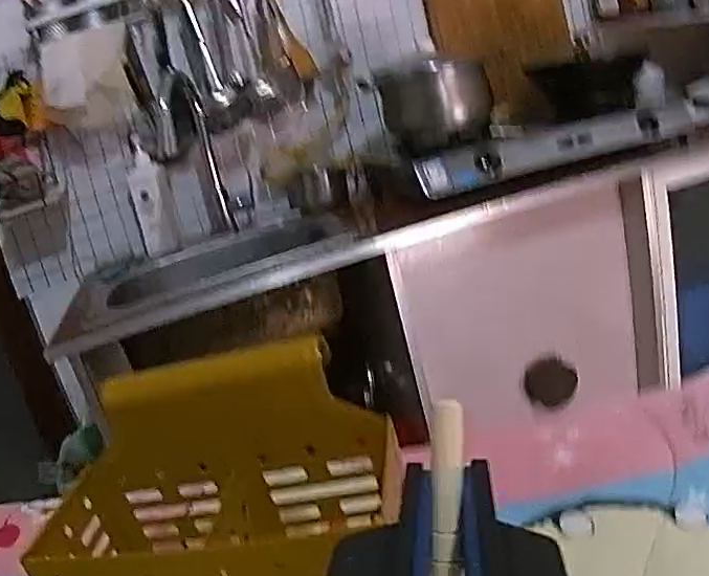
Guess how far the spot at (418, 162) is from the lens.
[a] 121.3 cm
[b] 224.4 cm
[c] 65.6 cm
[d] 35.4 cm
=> a
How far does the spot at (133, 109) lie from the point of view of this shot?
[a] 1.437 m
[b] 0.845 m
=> a
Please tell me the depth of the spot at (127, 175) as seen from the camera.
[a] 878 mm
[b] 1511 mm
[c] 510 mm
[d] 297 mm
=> b
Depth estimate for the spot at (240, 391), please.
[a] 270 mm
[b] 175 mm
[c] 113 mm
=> a
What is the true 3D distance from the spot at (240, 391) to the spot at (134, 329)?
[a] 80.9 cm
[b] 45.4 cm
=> a
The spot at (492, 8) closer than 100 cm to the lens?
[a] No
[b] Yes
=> a
